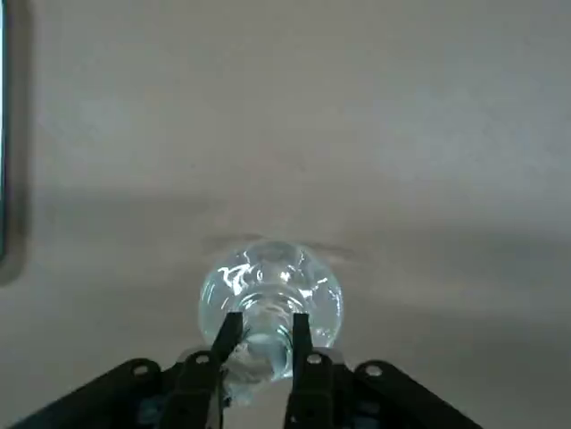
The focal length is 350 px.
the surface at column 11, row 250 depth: 22.3 cm.
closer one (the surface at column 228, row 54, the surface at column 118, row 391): The surface at column 118, row 391.
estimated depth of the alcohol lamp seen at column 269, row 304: 16.3 cm.
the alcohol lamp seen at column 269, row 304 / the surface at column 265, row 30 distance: 16.4 cm.
